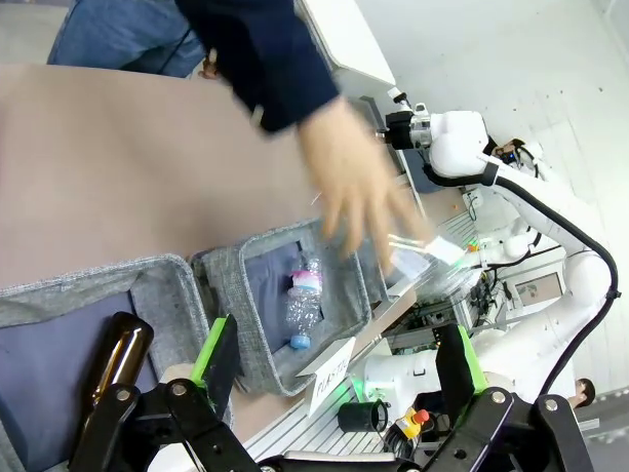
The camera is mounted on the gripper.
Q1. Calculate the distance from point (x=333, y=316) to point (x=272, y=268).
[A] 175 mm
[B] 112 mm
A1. [A] 175 mm

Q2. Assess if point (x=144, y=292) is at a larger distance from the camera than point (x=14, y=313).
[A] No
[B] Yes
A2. [B] Yes

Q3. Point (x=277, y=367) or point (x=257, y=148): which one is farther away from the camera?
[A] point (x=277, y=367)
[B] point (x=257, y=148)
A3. [B] point (x=257, y=148)

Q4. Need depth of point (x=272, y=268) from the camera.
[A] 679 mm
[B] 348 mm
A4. [A] 679 mm

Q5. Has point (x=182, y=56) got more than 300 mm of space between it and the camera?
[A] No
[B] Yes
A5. [B] Yes

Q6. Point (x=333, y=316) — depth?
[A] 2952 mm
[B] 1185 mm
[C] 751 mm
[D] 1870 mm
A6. [C] 751 mm

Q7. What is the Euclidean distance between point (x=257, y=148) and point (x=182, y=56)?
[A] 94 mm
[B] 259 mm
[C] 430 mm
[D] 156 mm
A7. [B] 259 mm

